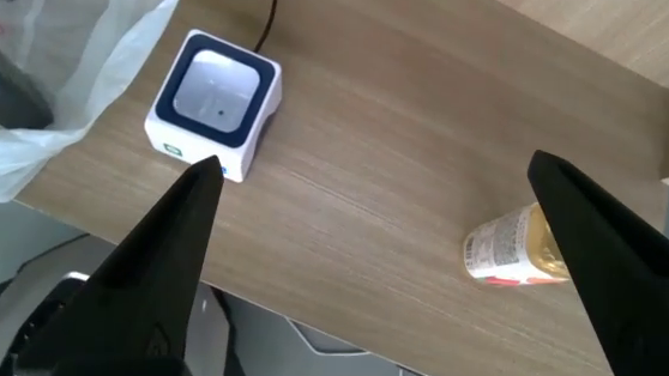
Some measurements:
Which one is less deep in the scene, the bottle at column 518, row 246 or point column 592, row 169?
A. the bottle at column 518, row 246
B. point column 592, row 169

A.

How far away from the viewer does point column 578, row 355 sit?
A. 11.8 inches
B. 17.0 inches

B.

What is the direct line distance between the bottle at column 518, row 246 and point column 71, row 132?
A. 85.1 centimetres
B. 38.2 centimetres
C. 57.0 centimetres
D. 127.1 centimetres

B.

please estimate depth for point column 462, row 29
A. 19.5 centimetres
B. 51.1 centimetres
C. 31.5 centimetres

B.

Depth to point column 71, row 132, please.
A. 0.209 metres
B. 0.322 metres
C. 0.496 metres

B.

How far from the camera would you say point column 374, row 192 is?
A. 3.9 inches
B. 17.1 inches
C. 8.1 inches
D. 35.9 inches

B.

